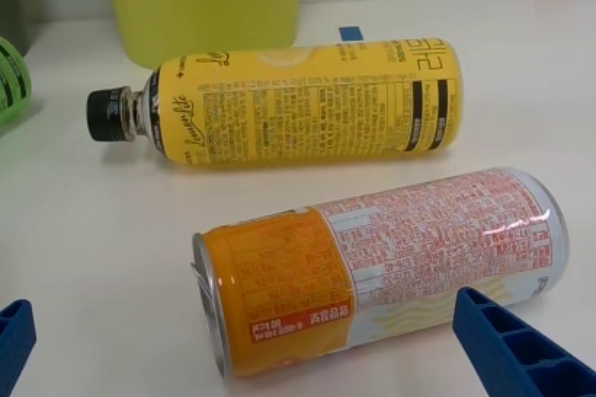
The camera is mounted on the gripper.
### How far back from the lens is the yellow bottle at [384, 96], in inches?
12 inches.

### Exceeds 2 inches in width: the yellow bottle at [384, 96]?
yep

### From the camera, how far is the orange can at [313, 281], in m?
Roughly 0.19 meters from the viewpoint.

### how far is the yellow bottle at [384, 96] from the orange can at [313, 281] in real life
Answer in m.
Just about 0.14 meters.

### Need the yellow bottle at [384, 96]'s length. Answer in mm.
About 205 millimeters, I think.

